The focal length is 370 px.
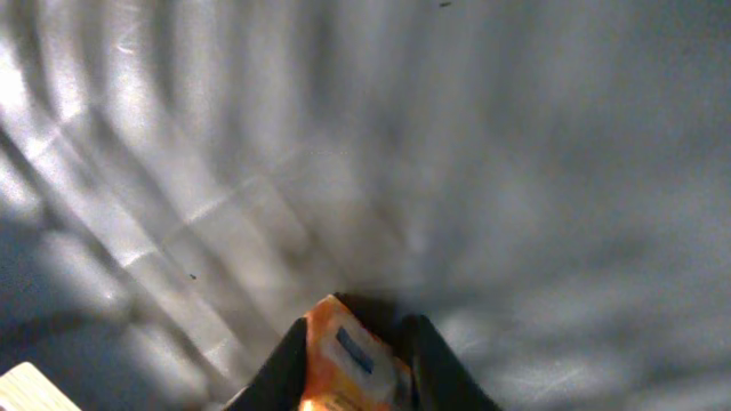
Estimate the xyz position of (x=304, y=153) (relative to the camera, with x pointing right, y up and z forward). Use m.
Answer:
(-0.015, 0.012, 0.087)

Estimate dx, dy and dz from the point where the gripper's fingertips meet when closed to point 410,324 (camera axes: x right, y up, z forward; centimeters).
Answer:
(1.2, 0.3, 0.2)

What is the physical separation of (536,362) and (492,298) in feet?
0.073

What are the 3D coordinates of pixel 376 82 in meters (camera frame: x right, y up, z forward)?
(0.002, 0.026, 0.079)

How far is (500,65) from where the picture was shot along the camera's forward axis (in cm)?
7.4

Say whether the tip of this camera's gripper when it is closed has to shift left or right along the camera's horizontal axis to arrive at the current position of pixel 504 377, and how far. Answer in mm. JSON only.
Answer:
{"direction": "right", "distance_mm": 37}

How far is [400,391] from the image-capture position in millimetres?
84

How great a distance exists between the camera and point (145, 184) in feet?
0.315

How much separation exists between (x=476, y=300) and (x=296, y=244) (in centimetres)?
4.7

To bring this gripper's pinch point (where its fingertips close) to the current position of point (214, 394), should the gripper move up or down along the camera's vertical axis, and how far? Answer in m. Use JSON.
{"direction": "down", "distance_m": 0.026}

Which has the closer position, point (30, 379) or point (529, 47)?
point (529, 47)

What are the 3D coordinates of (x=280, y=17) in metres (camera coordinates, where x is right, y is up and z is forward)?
(-0.018, 0.040, 0.077)

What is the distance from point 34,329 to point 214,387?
5.1 centimetres

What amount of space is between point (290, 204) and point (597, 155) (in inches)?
2.73

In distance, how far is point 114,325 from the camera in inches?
4.36

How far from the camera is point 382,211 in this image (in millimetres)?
88

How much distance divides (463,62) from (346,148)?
0.031m

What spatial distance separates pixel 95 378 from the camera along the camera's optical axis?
10.6 centimetres

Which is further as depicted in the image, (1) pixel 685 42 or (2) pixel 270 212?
(2) pixel 270 212

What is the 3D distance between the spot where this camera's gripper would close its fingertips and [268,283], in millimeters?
29

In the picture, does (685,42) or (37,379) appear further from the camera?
(37,379)

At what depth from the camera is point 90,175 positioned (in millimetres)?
98

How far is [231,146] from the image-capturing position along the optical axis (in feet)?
0.291

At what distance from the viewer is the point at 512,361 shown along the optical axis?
9.6cm

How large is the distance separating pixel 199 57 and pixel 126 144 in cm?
3.1
